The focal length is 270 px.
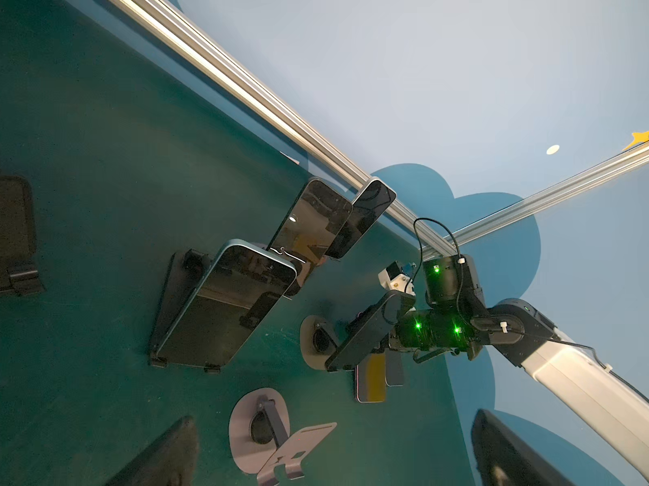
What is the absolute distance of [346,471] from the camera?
1.220 feet

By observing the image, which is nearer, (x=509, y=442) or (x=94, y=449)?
(x=509, y=442)

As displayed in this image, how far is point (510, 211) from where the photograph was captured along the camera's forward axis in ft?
2.480

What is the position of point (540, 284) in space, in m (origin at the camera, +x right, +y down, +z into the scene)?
(0.556, 0.102, 0.675)

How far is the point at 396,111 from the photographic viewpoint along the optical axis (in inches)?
20.47

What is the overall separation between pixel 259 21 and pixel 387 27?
17.9 cm

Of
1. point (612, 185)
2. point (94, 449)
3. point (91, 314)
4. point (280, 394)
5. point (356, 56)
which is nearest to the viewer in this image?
point (94, 449)

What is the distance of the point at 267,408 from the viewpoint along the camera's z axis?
1.025ft

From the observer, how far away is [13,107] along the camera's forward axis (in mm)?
282

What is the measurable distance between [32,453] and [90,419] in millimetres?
35

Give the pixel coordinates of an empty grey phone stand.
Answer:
[270, 438]

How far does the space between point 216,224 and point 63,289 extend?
0.174 metres

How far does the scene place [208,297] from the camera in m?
0.234

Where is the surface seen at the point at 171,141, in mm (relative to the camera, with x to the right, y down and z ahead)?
(-207, -127, 391)

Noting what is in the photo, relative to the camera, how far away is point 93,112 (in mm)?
333

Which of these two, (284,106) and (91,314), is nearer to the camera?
(91,314)

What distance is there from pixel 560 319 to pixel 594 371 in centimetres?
44.1

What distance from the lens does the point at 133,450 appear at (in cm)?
23.1

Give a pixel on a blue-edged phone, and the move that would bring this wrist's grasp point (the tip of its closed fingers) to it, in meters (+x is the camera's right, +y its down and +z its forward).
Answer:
(224, 307), offset (-0.093, -0.004, 0.156)
